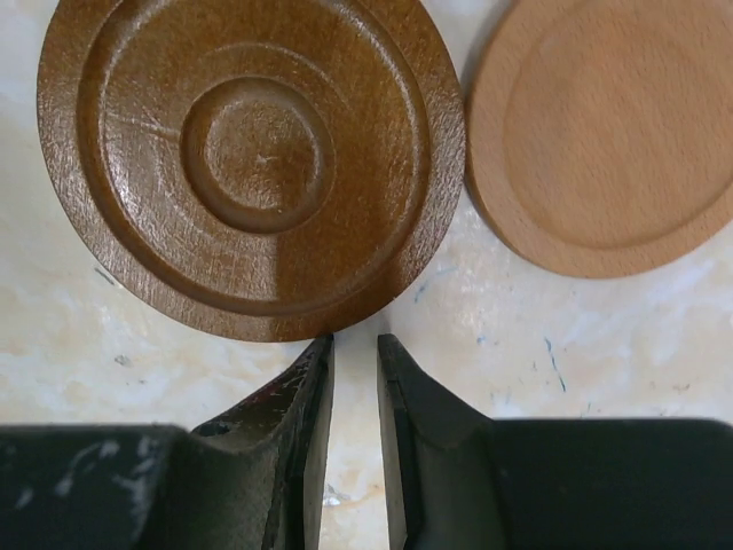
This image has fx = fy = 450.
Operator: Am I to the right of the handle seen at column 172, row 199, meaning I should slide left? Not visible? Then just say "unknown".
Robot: unknown
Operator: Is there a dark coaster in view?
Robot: yes
